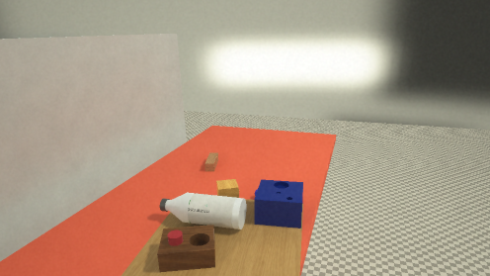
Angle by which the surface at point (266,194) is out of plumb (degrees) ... 90
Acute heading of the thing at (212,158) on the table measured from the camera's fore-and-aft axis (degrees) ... 4
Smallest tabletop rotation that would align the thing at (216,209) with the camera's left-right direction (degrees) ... 14
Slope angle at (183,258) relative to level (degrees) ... 90
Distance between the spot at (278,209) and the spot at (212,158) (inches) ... 16
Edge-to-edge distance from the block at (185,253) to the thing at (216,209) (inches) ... 1
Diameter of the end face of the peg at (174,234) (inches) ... 1
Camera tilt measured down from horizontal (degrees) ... 18
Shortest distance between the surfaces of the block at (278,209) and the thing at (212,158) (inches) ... 10
